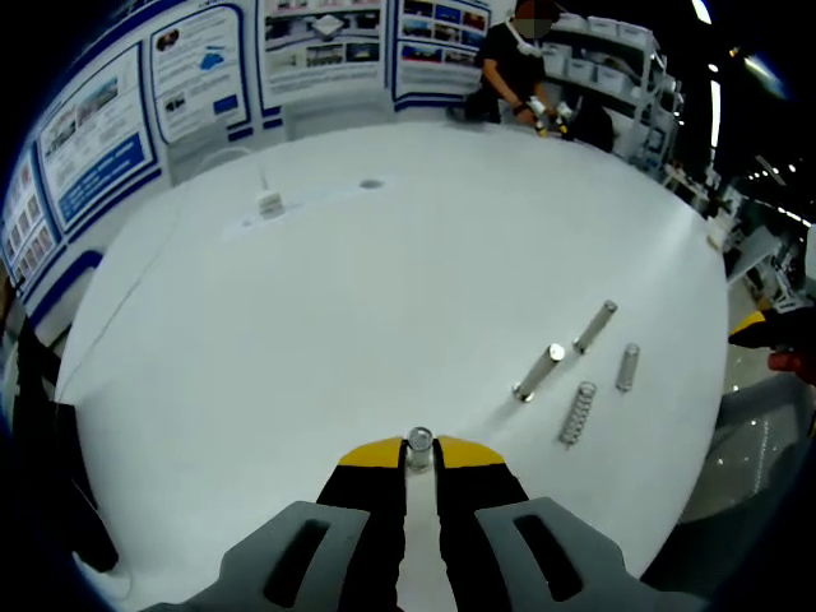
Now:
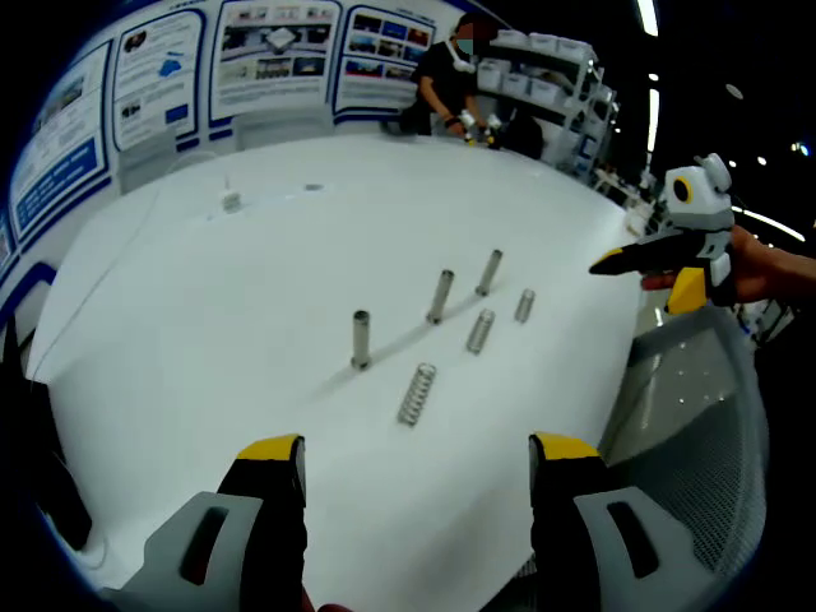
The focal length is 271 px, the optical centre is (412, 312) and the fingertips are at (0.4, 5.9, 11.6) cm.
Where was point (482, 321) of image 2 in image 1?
[582, 396]
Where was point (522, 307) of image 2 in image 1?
[625, 368]
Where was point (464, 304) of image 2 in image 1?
[559, 366]
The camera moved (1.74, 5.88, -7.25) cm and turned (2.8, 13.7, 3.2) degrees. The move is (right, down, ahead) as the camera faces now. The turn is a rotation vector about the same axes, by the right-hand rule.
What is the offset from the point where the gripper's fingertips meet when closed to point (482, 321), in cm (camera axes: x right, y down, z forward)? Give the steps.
Same point in image 1: (582, 396)
Lens distortion: too large to triangulate
Estimated depth: about 26.3 cm
Right of the camera: about 7.0 cm
Down from the camera: about 0.9 cm
Offset = (right, down, depth) - fingertips = (7.0, 0.9, 26.3) - (0.4, 5.9, 11.6) = (6.6, -5.0, 14.7) cm
Would closing now pinch that exact spot? no
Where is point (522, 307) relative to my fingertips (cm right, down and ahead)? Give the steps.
Same point in image 1: (625, 368)
Lens distortion: too large to triangulate
Estimated depth: about 29.3 cm
Right of the camera: about 12.5 cm
Down from the camera: about -0.5 cm
Offset = (right, down, depth) - fingertips = (12.5, -0.5, 29.3) - (0.4, 5.9, 11.6) = (12.1, -6.4, 17.7) cm
Would closing now pinch that exact spot? no
